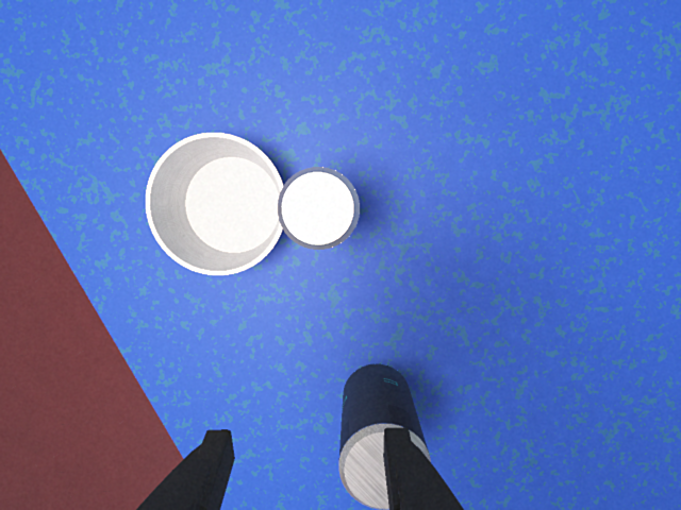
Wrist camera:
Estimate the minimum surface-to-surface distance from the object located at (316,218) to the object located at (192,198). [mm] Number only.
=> 7
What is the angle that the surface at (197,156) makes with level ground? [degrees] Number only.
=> 78
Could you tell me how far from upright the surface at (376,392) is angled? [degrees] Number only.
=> 0
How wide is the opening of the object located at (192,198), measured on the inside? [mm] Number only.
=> 111
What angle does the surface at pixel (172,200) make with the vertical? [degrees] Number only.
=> 12
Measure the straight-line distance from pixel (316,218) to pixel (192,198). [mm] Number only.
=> 186
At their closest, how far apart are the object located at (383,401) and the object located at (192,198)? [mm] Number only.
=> 140
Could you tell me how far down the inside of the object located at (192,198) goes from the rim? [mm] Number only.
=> 49
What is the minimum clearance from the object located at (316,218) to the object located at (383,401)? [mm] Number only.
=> 130
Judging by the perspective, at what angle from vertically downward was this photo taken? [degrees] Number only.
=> 7
